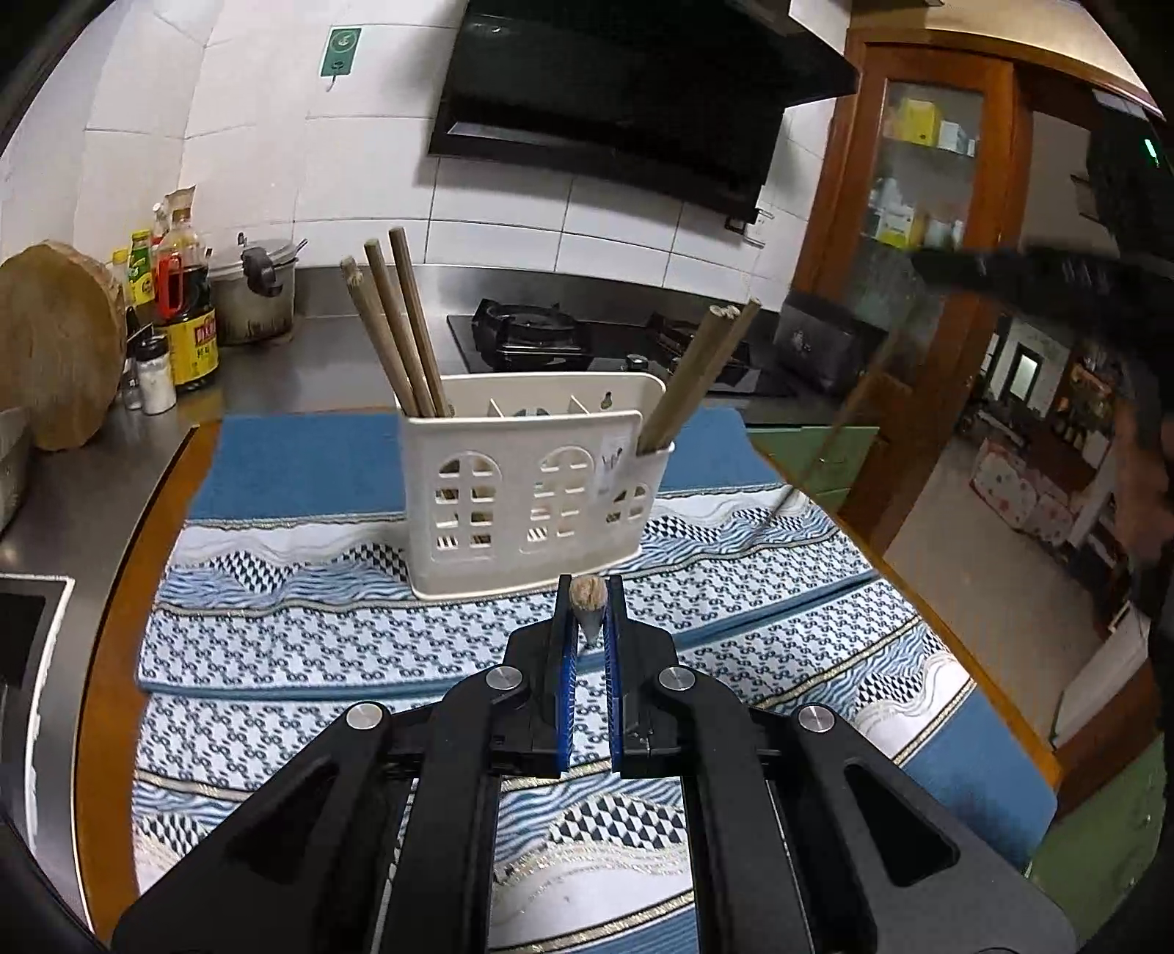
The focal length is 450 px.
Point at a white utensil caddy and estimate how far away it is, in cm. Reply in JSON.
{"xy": [527, 488], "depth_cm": 28.0}
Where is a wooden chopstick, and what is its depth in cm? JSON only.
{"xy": [401, 266], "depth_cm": 17.9}
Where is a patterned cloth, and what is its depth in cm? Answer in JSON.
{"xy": [279, 621], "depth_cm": 24.4}
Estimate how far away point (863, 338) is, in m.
0.97
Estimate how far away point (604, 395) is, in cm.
34.3
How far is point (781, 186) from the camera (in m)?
1.14
